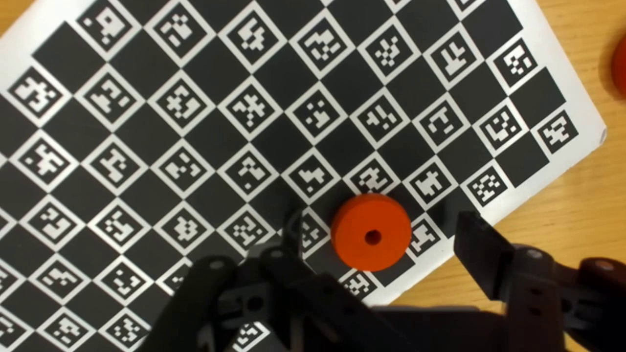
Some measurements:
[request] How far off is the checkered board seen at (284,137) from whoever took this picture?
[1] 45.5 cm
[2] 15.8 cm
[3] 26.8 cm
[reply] [2] 15.8 cm
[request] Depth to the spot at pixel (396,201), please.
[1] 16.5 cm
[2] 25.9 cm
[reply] [1] 16.5 cm
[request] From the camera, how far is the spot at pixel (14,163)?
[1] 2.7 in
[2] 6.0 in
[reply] [2] 6.0 in
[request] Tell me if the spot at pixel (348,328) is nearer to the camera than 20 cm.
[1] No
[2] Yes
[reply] [2] Yes
